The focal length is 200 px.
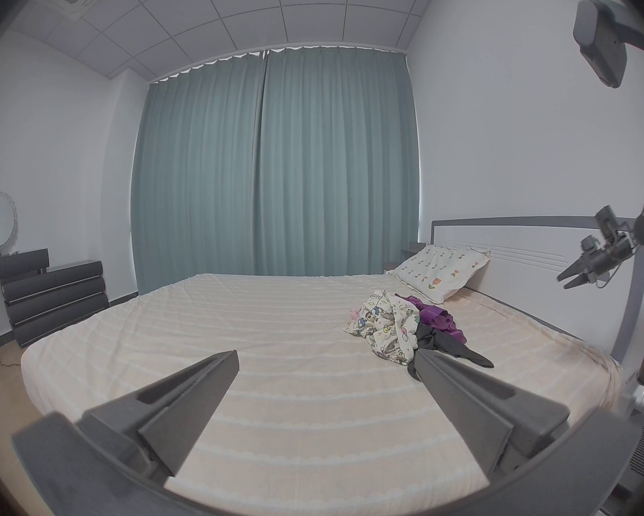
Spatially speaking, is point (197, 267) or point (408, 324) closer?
point (408, 324)

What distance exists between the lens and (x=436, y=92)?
3.906 feet

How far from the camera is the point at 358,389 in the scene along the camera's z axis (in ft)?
1.33

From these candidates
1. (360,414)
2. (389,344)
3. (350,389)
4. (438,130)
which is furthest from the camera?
(438,130)

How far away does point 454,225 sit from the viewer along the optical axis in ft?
3.91

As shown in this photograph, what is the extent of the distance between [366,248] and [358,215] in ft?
1.07

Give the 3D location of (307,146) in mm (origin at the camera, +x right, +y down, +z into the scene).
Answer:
(-142, -1069, 1717)

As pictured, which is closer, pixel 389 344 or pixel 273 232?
pixel 389 344

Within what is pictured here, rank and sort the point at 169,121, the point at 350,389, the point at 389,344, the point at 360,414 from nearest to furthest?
the point at 360,414, the point at 350,389, the point at 389,344, the point at 169,121

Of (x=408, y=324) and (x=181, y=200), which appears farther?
(x=181, y=200)

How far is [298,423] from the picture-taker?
12.23 inches

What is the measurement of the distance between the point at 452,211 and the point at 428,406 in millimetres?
1341

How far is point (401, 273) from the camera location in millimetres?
1380

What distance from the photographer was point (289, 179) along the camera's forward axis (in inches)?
69.52

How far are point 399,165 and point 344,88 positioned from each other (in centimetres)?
99.7

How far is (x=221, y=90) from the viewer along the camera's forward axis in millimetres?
1607

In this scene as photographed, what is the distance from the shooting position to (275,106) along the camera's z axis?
165.1 centimetres

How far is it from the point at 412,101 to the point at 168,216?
2922 millimetres

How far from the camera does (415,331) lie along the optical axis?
1.750 ft

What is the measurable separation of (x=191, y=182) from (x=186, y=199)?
0.609 feet

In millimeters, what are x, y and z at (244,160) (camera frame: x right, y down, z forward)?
(-764, -956, 1732)

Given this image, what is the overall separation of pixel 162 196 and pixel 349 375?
8.193 feet

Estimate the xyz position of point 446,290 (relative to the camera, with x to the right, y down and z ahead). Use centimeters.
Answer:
(64.5, 17.0, 90.1)
